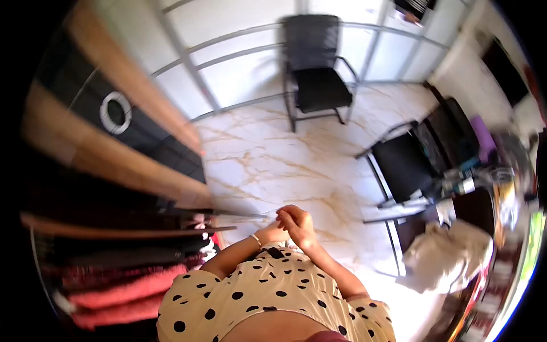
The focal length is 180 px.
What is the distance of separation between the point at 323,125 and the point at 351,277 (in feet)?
4.787

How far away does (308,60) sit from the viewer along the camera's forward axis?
1.360m

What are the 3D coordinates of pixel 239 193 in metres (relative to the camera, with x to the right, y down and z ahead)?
(-0.405, 0.187, 1.542)

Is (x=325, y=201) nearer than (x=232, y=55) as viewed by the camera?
No

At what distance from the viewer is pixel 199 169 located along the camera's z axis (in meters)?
1.420

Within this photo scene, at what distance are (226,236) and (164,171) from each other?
0.786m

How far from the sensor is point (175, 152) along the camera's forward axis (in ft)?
3.975

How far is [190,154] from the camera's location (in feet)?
4.251

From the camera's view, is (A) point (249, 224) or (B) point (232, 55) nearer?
(B) point (232, 55)

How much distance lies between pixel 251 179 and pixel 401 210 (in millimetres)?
1361

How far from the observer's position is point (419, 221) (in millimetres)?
929

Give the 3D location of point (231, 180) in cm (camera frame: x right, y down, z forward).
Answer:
(-49.0, 7.1, 155.9)

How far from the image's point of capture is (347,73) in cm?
115.2

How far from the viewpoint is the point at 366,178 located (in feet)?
4.787

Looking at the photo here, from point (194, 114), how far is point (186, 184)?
75.8cm

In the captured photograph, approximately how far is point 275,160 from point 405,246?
1.265m

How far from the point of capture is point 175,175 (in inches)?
50.39

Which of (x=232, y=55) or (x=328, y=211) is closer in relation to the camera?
(x=232, y=55)

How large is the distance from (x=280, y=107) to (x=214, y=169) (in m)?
0.910

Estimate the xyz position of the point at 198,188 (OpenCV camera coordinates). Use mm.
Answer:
(-780, 143, 1451)

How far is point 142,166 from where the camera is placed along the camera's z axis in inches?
40.35
